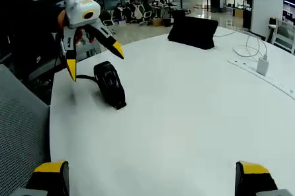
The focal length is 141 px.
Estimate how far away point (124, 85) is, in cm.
37.7
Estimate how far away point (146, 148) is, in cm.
22.1
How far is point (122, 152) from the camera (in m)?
0.221
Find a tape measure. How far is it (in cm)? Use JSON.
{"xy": [110, 84], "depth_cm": 28.4}
